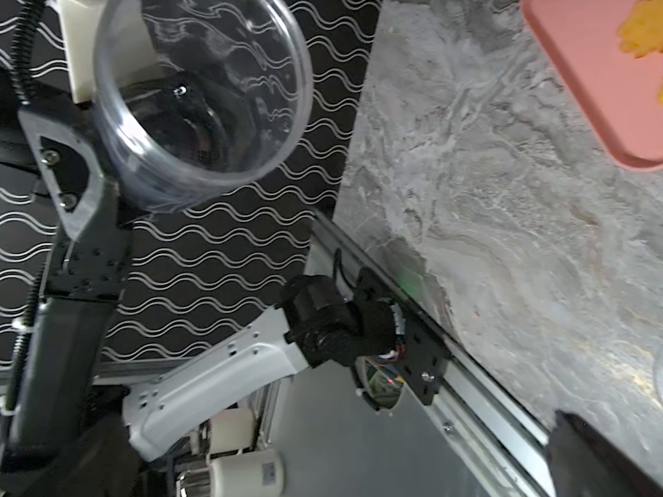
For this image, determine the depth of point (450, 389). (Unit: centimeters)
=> Looks like 48.5 centimetres.
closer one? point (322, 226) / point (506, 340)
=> Point (506, 340) is closer.
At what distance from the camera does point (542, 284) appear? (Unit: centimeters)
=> Point (542, 284) sits about 38.0 centimetres away.
